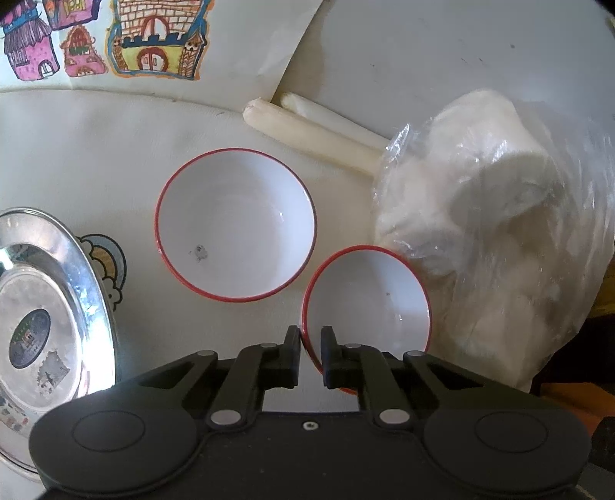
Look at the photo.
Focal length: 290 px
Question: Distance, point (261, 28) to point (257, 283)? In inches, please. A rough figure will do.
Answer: 6 inches.

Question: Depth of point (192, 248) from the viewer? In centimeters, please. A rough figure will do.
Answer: 17 centimeters.

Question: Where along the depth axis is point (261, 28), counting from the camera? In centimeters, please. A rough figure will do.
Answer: 13 centimeters.

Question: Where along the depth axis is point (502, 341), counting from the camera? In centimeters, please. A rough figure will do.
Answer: 15 centimeters.

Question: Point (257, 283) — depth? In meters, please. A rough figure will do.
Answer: 0.18 meters.

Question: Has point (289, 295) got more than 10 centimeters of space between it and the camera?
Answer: Yes.

